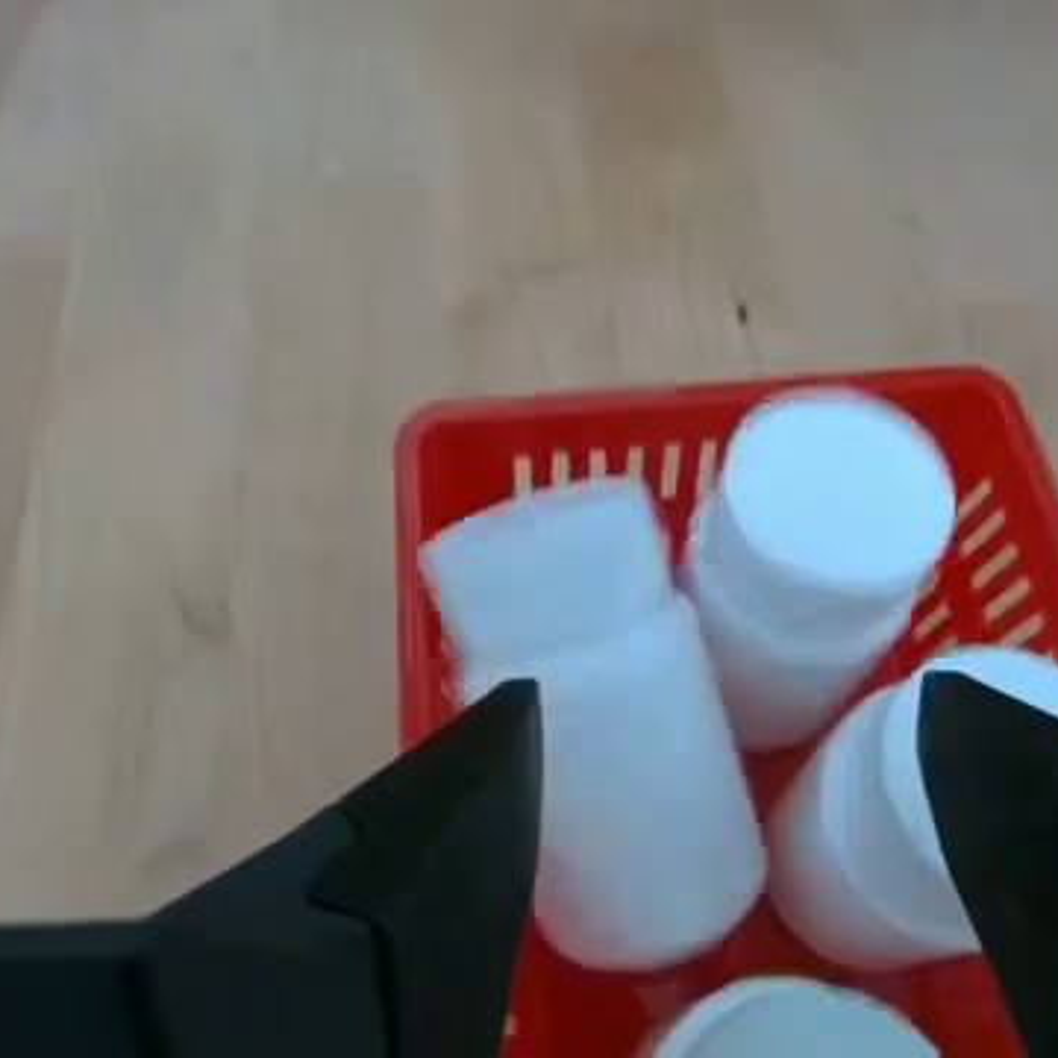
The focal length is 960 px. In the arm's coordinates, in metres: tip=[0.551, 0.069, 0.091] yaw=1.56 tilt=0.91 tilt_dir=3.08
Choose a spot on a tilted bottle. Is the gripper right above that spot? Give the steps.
Tilted bottle: at (603, 730)
Going straight down, the gripper lands at: (700, 768)
Offset right in the image ≈ -0.014 m
Offset up in the image ≈ 0.003 m
Image right, in the arm's axes = (cos(yaw), sin(yaw)) = (cos(1.56), sin(1.56)) = (0.011, 1.000)
Image up, in the arm's axes = (-sin(yaw), cos(yaw)) = (-1.000, 0.011)
Move = offset right * image right + offset up * image up = -0.014 * (0.011, 1.000) + 0.003 * (-1.000, 0.011) = (-0.003, -0.014) m
Target = tip + move = (0.551, 0.069) + (-0.003, -0.014) = (0.548, 0.055) m
Length of the move = sqrt((-0.003)^2 + (-0.014)^2) = 0.014 m
Lined up (within 0.02 m)? 0.014 < 0.02, so yes
